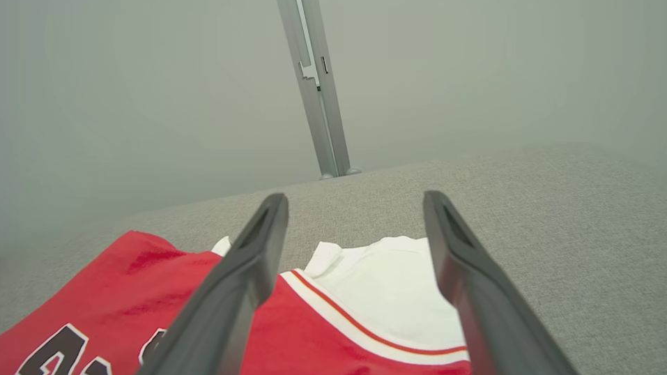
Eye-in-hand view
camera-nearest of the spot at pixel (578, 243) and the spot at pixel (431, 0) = The spot at pixel (578, 243)
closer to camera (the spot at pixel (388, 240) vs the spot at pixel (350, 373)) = The spot at pixel (350, 373)
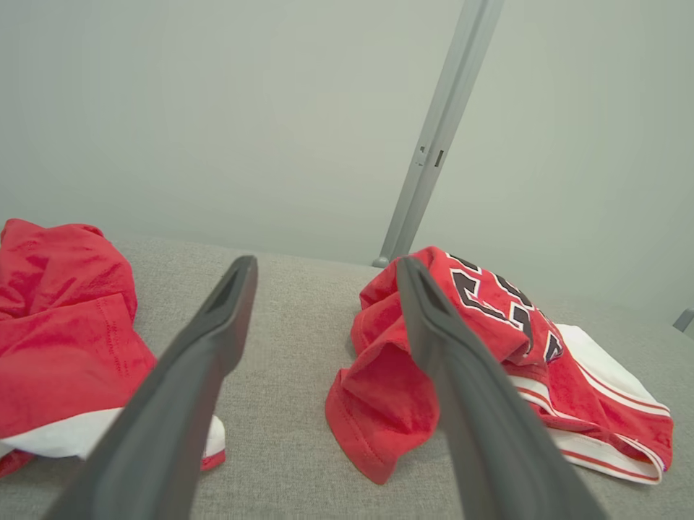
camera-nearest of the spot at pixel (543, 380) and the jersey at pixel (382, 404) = The jersey at pixel (382, 404)
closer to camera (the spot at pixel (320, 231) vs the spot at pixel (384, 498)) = The spot at pixel (384, 498)
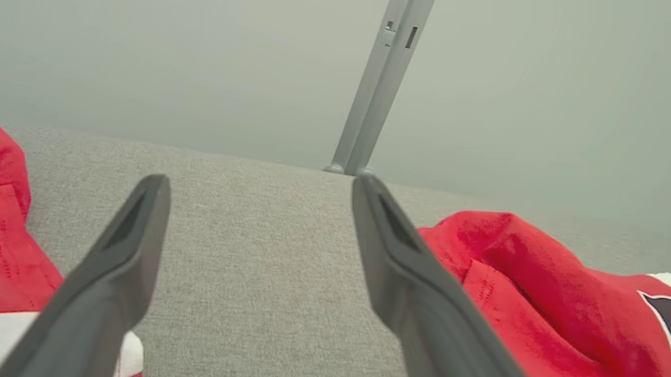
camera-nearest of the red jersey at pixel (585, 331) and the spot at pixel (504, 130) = The red jersey at pixel (585, 331)
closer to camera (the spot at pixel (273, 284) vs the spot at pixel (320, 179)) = The spot at pixel (273, 284)
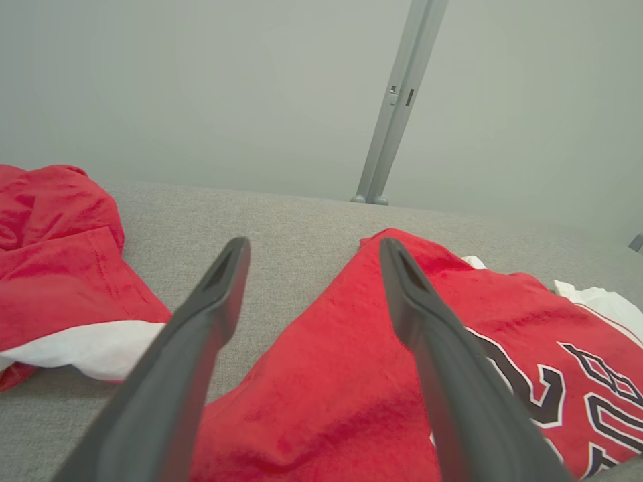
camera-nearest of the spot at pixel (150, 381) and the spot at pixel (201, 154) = The spot at pixel (150, 381)
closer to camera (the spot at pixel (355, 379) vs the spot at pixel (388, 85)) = The spot at pixel (355, 379)
